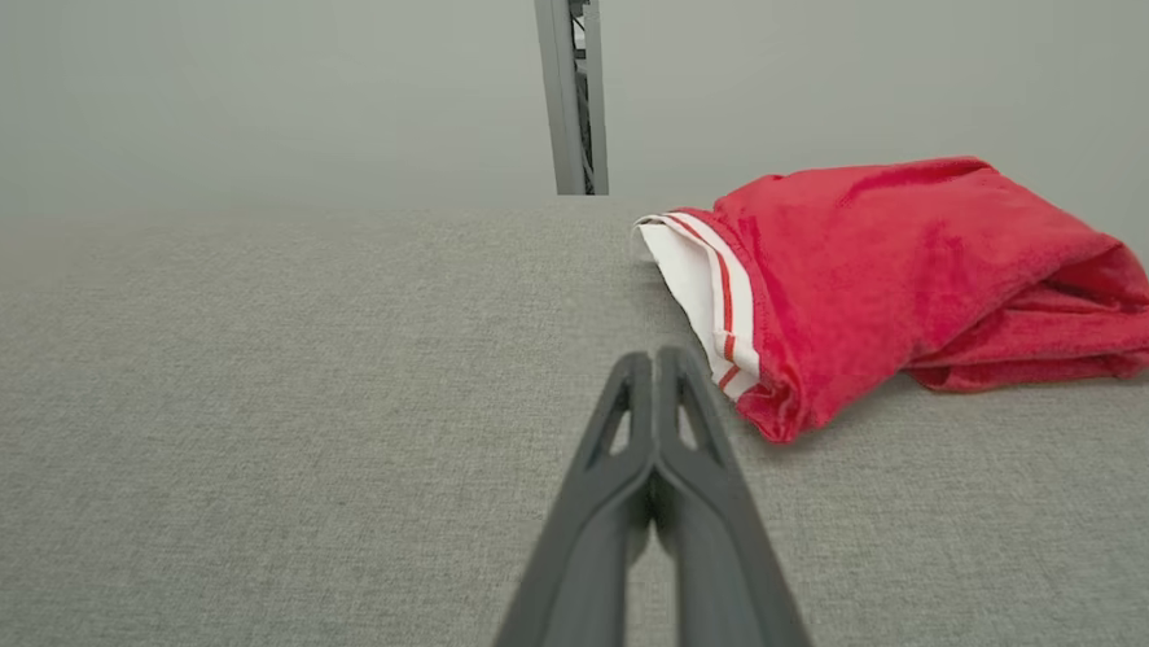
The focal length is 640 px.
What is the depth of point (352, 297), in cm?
32.8
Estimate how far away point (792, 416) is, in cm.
22.9
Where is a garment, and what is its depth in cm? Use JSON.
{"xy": [855, 275], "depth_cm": 26.1}
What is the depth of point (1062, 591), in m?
0.200
